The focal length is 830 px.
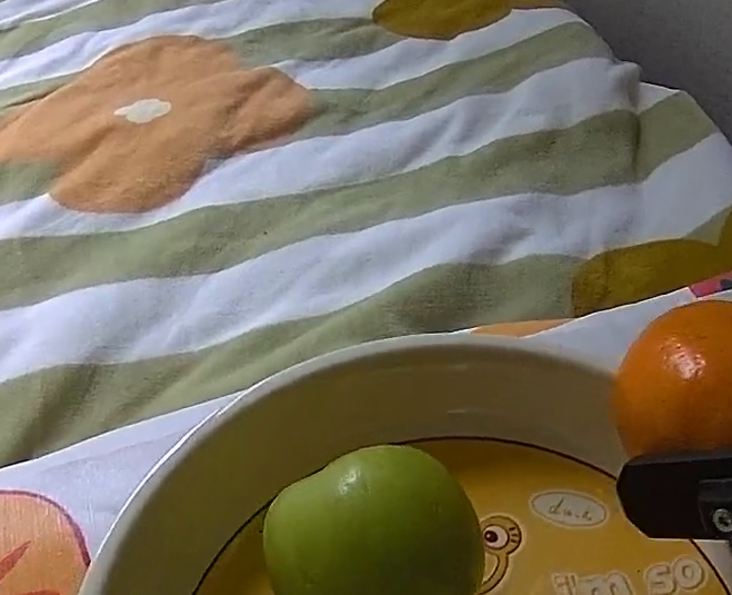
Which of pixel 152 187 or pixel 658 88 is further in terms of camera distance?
pixel 658 88

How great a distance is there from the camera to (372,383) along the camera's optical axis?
9.29 inches

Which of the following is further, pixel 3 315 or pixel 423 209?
pixel 423 209

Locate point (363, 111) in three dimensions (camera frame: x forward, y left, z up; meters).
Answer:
(0.721, -0.001, 0.164)

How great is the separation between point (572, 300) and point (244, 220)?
244 mm

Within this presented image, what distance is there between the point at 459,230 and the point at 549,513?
376 mm

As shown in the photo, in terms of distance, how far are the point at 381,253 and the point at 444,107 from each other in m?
0.204

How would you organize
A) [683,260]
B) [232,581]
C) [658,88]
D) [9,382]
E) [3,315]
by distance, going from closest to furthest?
[232,581], [9,382], [3,315], [683,260], [658,88]

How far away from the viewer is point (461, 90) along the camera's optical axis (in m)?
0.732

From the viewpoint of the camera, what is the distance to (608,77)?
710mm

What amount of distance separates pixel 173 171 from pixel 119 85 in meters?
0.157

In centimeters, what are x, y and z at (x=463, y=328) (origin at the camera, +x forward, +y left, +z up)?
(52.9, -6.2, -1.9)

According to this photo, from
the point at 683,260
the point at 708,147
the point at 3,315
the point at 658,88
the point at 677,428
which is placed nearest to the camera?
the point at 677,428

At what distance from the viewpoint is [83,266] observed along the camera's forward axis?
569 millimetres

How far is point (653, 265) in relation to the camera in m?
0.580

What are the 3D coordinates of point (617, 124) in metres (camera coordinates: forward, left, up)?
(0.678, -0.215, 0.152)

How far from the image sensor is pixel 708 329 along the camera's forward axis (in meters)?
0.176

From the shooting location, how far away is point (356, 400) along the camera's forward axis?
23.5cm

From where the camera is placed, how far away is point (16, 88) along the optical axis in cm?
75.8

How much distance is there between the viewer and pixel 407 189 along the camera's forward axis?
2.094 ft

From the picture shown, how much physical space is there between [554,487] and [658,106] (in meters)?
0.554

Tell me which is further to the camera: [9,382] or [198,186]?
[198,186]

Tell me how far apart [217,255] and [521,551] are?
0.407m
